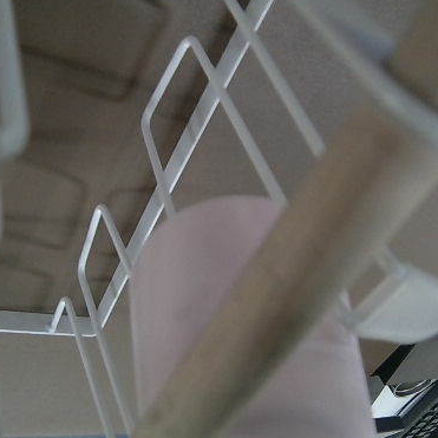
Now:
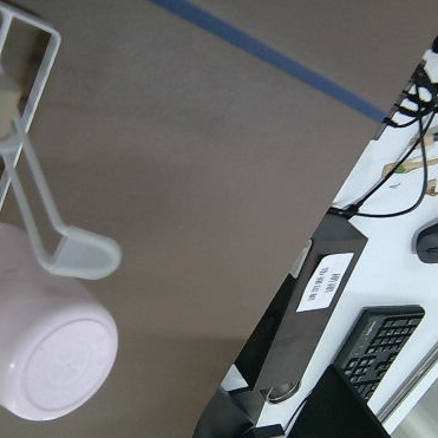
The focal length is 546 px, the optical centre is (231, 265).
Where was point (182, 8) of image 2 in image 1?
out of view
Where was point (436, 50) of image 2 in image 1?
out of view
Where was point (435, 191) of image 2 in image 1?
out of view
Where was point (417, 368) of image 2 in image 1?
out of view
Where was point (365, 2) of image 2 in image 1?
out of view
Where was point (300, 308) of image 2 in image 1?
out of view
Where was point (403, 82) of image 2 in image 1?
out of view
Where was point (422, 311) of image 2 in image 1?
out of view
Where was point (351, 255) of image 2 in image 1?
out of view
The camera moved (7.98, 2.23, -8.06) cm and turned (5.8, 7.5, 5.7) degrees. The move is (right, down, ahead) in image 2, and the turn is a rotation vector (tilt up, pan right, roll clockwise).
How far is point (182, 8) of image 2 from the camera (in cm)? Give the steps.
In image 1: out of view, so can't triangulate
Depth: about 32.6 cm
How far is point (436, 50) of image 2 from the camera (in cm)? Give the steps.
In image 1: out of view, so can't triangulate
Depth: about 55.6 cm
